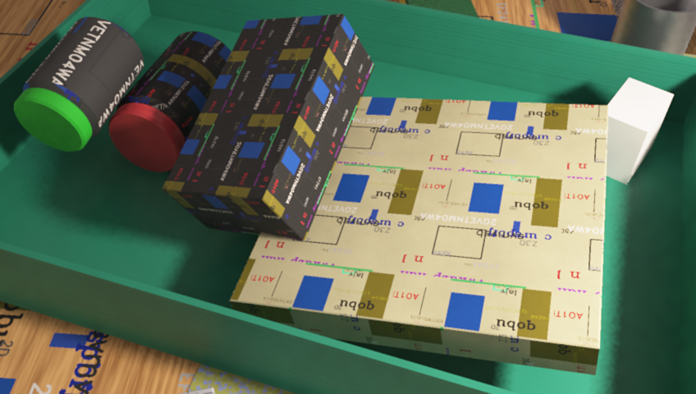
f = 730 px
Behind the box seen at (272, 126), at a greater camera distance, sits the block seen at (633, 126), by 3.7 inches.
The jar seen at (167, 101) appears at a camera distance of 24.4 inches.
In the comparison between the surface at (139, 63) and the surface at (267, 10), the closer to the camera is the surface at (139, 63).
In the depth comparison of the surface at (481, 99) and the surface at (632, 141), the closer one is the surface at (632, 141).
A string stretched from the box seen at (272, 126) to the jar seen at (167, 101) would measure 5.6 inches.
Going straight from the surface at (151, 54) to the block seen at (633, 126) covers 19.5 inches.
